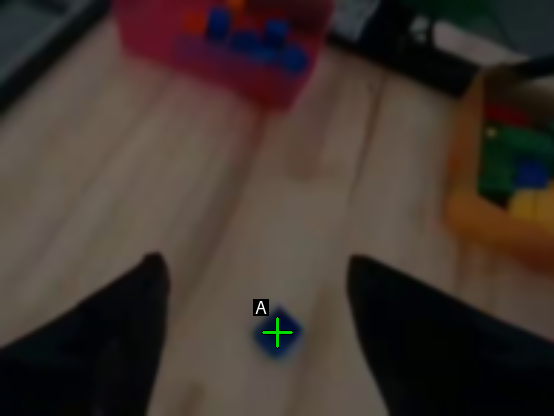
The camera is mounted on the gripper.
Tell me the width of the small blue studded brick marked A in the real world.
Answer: About 3.8cm.
